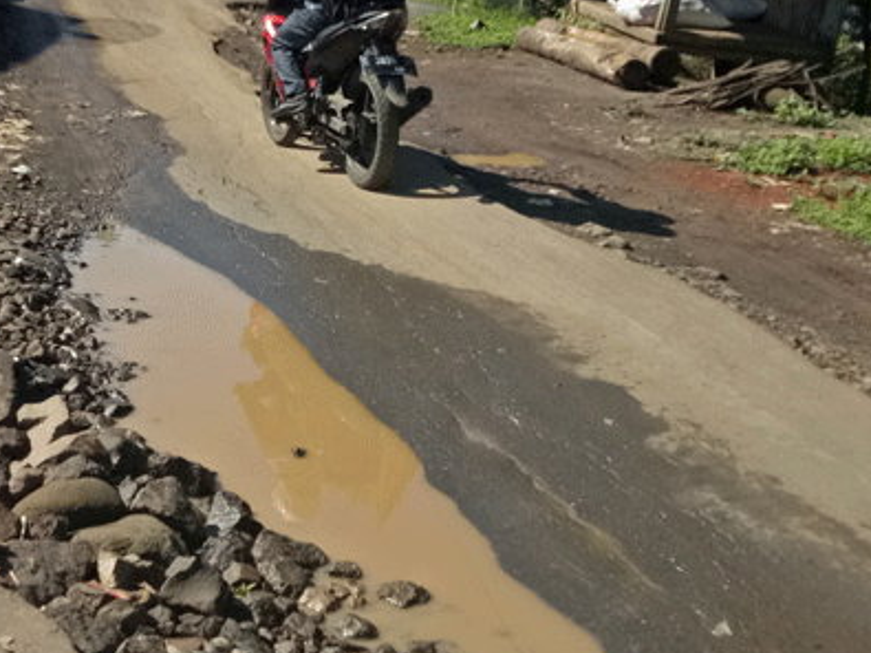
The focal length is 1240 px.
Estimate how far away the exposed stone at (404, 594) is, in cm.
380.1
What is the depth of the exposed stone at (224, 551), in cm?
389.6
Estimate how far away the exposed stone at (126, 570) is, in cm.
354.1
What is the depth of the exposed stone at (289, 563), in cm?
389.0
